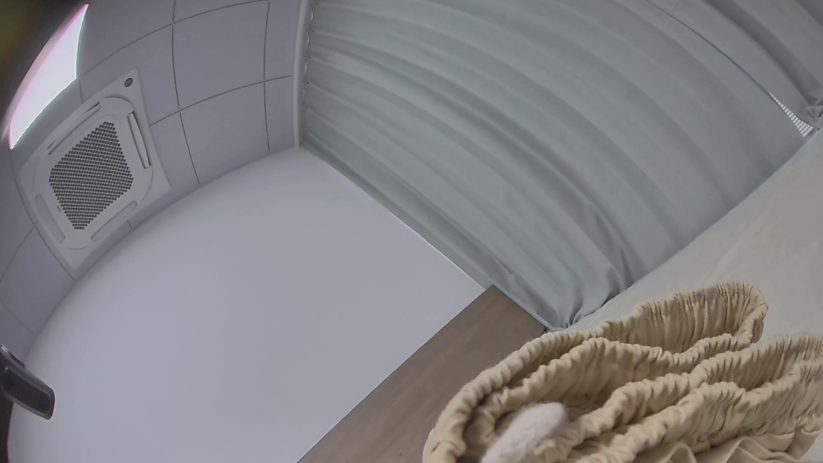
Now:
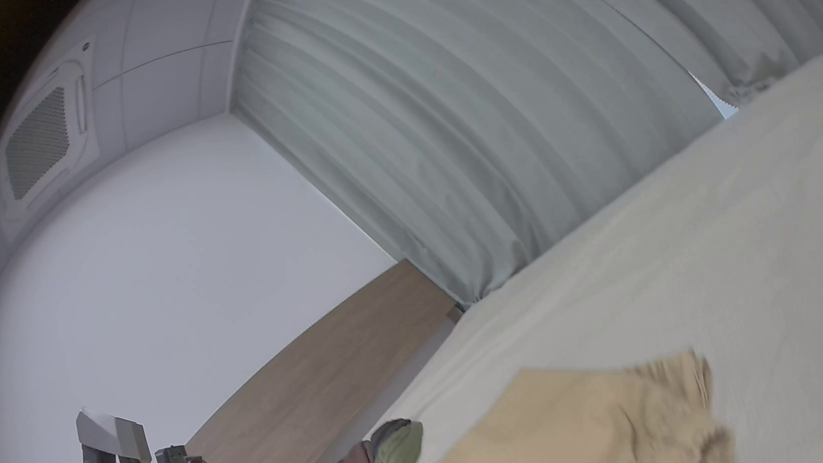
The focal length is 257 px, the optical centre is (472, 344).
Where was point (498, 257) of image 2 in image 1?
[589, 284]
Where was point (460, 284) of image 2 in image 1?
[549, 309]
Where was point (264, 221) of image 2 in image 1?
[352, 252]
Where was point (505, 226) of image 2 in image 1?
[598, 254]
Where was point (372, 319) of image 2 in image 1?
[468, 348]
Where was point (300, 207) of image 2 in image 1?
[385, 238]
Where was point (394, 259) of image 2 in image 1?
[481, 286]
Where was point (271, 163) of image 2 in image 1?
[350, 195]
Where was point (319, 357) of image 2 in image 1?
[419, 387]
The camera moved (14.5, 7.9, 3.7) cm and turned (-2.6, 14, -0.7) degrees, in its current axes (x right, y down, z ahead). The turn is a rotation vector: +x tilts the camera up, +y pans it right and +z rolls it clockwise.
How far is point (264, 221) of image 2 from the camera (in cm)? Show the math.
In image 1: (352, 252)
Lens distortion: too large to triangulate
Depth by eye ≈ 104.5 cm
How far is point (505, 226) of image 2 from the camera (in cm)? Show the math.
In image 1: (598, 254)
Lens distortion: too large to triangulate
Depth by eye ≈ 103.6 cm
